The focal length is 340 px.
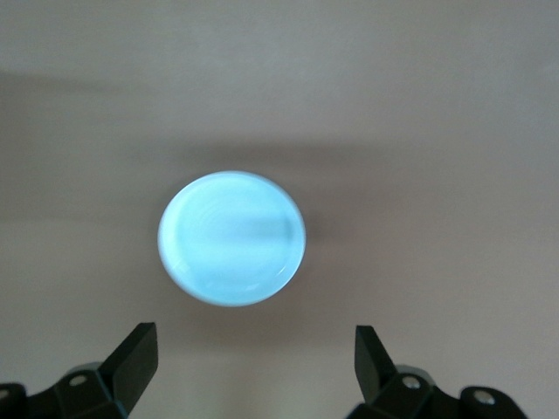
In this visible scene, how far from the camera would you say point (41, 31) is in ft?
1.207

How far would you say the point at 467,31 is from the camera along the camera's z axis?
390 millimetres

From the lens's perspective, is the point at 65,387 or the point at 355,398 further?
the point at 355,398

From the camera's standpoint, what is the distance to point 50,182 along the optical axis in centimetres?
41.8

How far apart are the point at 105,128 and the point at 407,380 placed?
0.417m

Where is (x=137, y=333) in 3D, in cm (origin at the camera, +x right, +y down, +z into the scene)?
(-5.8, 5.0, 13.6)

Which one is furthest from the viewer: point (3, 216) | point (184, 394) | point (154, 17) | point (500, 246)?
point (184, 394)

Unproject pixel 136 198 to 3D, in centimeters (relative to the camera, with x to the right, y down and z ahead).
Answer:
(-18.5, -1.6, 42.9)

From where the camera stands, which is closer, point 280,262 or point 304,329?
point 280,262

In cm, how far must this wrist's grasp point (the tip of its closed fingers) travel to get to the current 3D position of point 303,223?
29.3

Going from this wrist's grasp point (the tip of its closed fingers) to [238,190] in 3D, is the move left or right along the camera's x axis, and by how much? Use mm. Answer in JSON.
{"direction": "left", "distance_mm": 45}

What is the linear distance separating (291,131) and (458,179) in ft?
0.754

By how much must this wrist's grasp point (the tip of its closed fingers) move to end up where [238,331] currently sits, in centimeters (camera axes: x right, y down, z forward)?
(-5.4, 11.8, 33.4)

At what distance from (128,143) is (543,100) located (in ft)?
1.692

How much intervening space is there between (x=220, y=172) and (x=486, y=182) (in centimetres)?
35.1

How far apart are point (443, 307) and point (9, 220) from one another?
611mm

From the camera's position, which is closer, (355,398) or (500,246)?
(500,246)

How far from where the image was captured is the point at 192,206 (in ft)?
1.426

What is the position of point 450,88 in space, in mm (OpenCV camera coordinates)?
(205, -149, 408)

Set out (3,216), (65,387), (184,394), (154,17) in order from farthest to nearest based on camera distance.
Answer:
(184,394) → (3,216) → (154,17) → (65,387)

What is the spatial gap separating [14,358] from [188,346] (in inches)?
9.95

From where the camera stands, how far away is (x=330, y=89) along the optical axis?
1.317ft

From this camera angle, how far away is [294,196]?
1.444 feet

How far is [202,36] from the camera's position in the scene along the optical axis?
1.238ft

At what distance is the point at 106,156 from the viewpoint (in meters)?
0.412

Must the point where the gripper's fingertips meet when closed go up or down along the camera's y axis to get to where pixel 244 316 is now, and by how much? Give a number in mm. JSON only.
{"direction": "down", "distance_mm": 94}

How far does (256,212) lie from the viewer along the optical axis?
44.2cm
